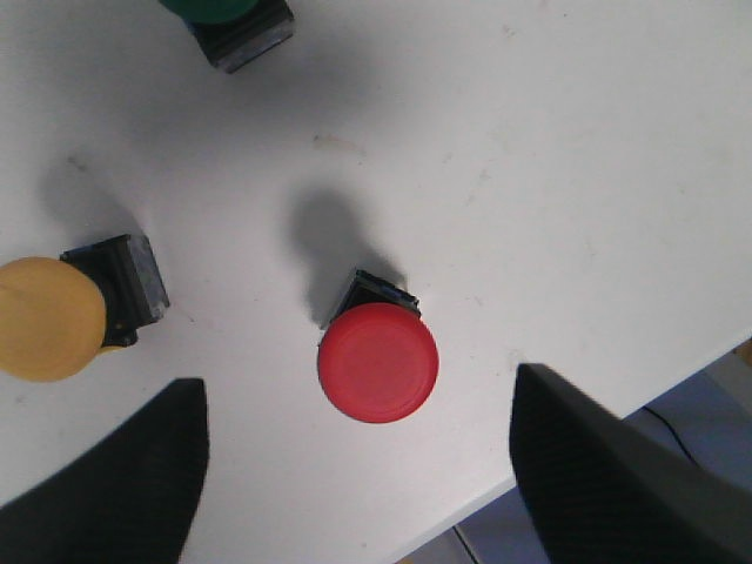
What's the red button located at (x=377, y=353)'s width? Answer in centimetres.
Something like 3.7 centimetres.
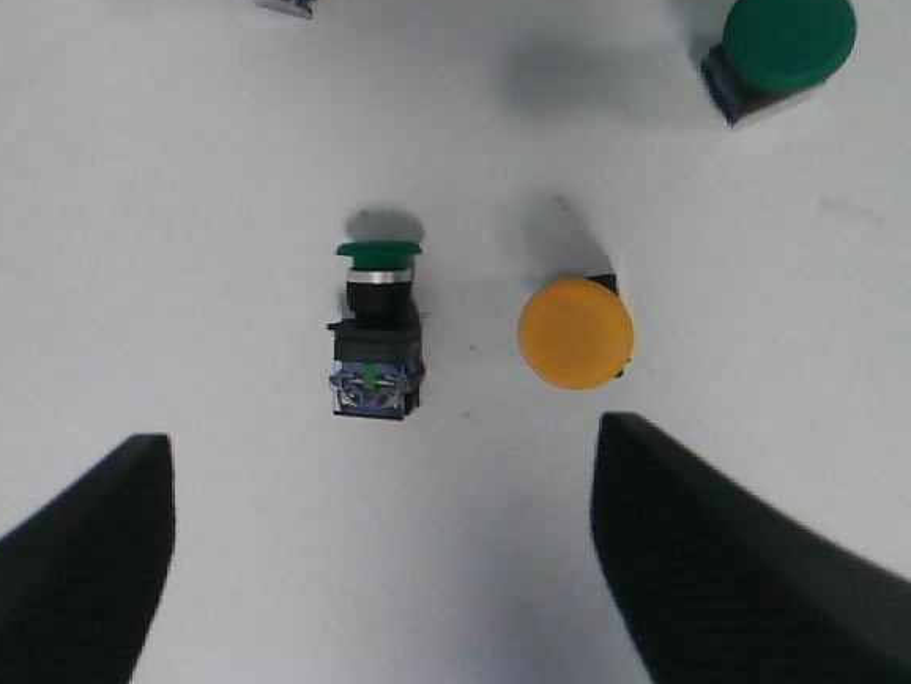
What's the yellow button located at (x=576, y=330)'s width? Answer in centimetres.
Something like 3.7 centimetres.
